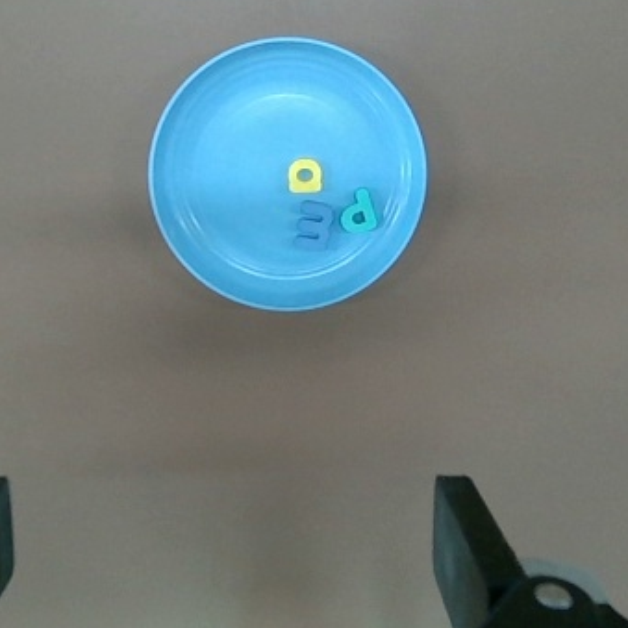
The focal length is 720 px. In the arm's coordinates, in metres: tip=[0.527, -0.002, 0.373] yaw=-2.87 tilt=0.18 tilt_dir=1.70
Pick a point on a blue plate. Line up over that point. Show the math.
Blue plate: at (284, 241)
Spot straight below the gripper: (269, 168)
Error right in the image ~ 0.010 m
Error up in the image ~ -0.055 m
Image right, in the arm's axes = (cos(yaw), sin(yaw)) = (cos(-2.87), sin(-2.87)) = (-0.963, -0.268)
Image up, in the arm's axes = (-sin(yaw), cos(yaw)) = (0.268, -0.963)
Move = error right * image right + error up * image up = 0.010 * (-0.963, -0.268) + (-0.055) * (0.268, -0.963) = (-0.024, 0.050) m
Goal = tip + move = (0.527, -0.002) + (-0.024, 0.050) = (0.503, 0.048) m
Distance to move = sqrt((-0.024)**2 + 0.050**2) = 0.055 m
Already lined up (within 0.02 m)? 0.055 >= 0.02, so no
